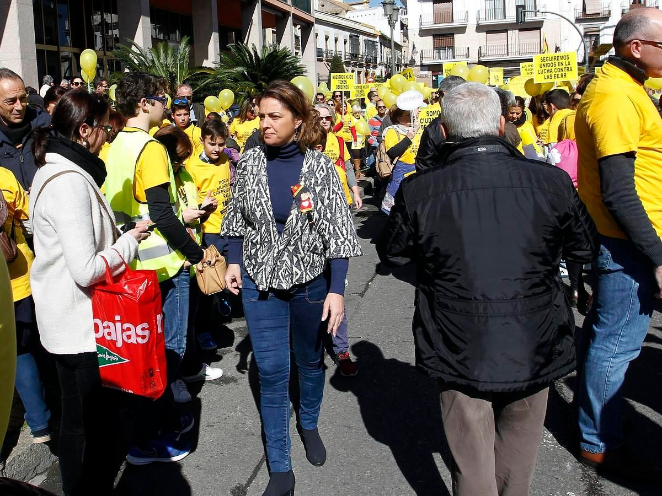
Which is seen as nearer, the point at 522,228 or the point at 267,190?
the point at 522,228

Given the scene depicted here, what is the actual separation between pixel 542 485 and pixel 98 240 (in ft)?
7.55

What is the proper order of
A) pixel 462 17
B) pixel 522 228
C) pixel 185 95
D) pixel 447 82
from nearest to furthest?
pixel 522 228 → pixel 447 82 → pixel 185 95 → pixel 462 17

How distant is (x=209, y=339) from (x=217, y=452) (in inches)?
67.8

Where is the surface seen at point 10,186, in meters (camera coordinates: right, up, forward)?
(-1.70, 0.33, 3.52)

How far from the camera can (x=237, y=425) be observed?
12.8 feet

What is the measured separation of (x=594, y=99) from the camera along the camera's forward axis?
10.1ft

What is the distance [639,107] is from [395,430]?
207cm

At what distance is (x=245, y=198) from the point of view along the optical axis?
10.6 ft

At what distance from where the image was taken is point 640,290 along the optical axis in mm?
3118

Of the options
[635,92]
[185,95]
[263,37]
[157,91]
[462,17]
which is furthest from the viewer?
[462,17]

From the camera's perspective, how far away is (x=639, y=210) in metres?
2.90

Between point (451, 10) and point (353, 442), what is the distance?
63.2 m

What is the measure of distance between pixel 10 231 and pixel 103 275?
112 centimetres

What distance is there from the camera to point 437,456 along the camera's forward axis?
3492 mm

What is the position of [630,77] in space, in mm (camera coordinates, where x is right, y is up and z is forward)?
(1349, 767, 3085)

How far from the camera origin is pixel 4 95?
15.7ft

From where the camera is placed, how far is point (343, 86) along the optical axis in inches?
636

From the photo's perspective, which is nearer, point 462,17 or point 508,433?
point 508,433

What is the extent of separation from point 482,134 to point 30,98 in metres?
6.64

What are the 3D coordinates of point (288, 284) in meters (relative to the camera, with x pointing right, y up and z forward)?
(-0.19, -0.17, 3.09)

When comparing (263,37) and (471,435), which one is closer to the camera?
(471,435)

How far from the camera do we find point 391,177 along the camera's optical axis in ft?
25.0
